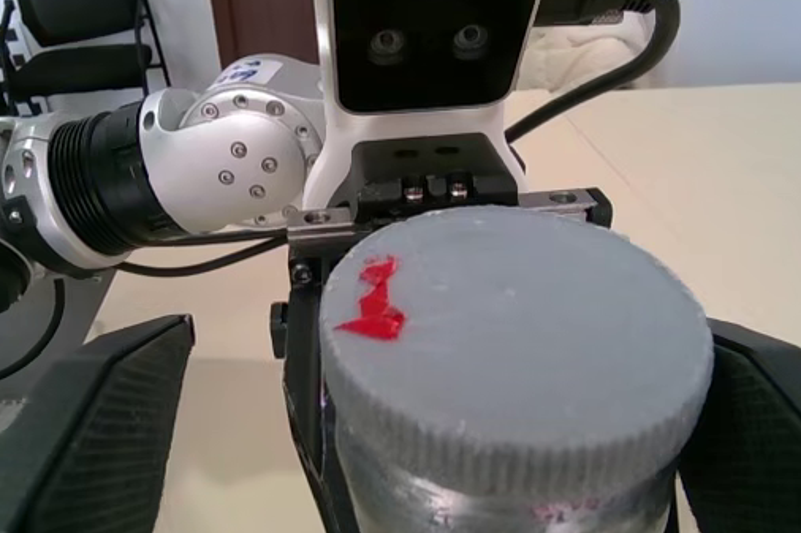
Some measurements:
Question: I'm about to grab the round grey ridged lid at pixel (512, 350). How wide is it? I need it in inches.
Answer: 1.8 inches

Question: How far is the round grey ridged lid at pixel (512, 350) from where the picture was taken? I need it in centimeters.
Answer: 7.1 centimeters

